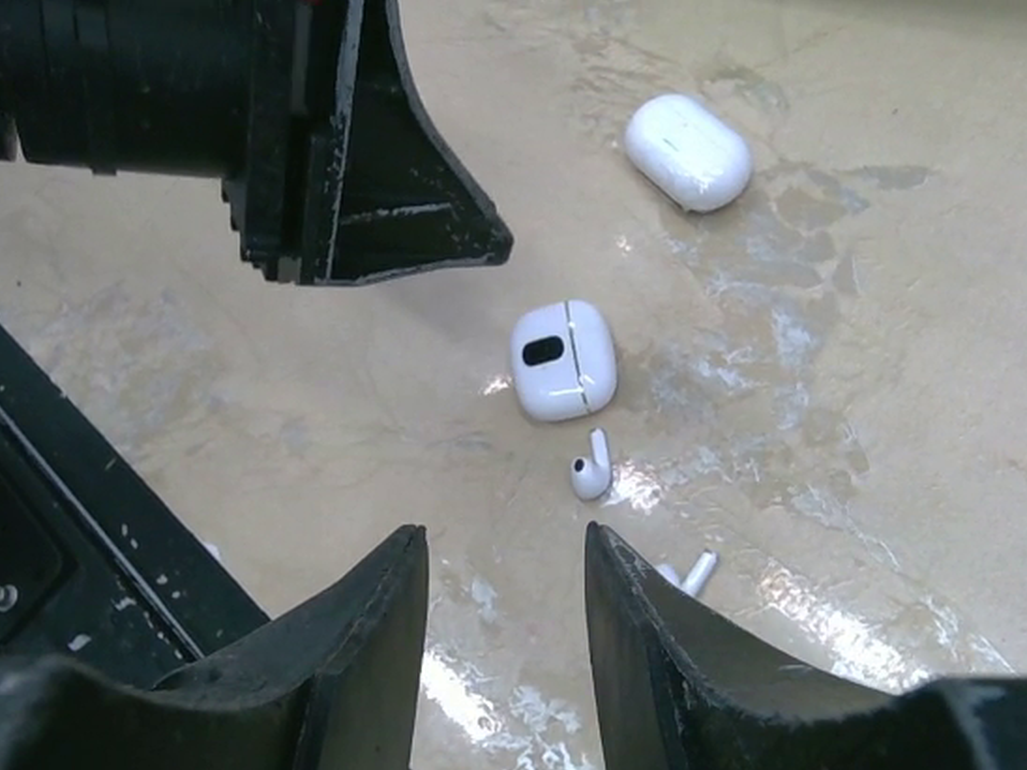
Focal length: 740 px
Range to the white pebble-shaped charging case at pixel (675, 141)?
About 13.1in from the camera.
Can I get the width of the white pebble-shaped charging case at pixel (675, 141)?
Somewhere near 1.5in.
